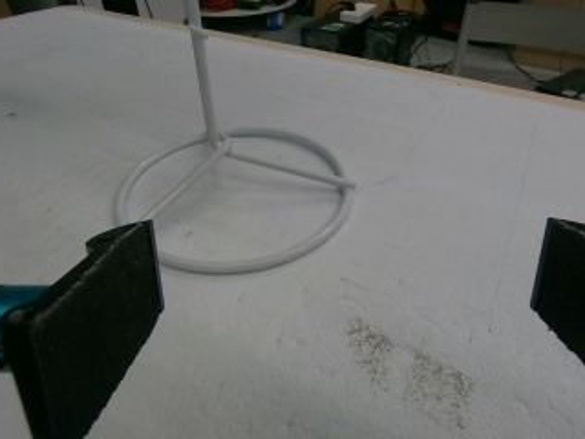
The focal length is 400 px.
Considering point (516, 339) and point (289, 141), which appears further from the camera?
point (289, 141)

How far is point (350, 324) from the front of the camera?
0.538ft

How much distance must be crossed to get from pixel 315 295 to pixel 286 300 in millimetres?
13

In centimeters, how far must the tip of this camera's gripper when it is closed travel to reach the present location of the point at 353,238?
9.4

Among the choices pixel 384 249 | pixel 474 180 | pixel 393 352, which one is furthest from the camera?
pixel 474 180

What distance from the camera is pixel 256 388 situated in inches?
5.68

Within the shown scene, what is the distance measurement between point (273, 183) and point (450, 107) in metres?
0.18

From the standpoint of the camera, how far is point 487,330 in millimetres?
160

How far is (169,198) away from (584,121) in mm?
311

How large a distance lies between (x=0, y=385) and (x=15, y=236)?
93 millimetres

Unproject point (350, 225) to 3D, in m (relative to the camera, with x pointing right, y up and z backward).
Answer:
(0.031, -0.003, -0.211)

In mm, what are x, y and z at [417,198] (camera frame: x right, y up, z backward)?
(73, 12, -228)

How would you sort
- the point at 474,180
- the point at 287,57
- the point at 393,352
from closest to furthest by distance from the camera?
the point at 393,352 < the point at 474,180 < the point at 287,57

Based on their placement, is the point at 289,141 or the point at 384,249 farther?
the point at 289,141

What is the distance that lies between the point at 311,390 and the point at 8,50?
510 millimetres

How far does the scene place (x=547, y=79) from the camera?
2.00 metres

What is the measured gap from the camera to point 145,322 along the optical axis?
0.08 meters

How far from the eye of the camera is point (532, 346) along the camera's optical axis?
0.505 ft

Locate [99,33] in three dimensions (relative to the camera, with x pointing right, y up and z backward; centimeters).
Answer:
(-23.9, 23.0, -49.5)

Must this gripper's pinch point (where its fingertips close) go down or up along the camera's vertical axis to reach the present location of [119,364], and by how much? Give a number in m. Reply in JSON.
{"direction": "down", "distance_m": 0.019}

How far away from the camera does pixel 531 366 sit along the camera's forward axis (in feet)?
0.48

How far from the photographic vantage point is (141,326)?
0.08m

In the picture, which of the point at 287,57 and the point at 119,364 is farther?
the point at 287,57

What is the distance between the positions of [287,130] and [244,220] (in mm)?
105

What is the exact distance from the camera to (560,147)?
0.887 ft

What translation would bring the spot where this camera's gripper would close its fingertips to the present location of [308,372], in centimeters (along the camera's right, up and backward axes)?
(-0.6, -5.1, -3.6)

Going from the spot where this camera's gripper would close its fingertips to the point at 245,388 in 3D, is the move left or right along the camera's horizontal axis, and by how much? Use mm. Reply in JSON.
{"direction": "left", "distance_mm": 29}
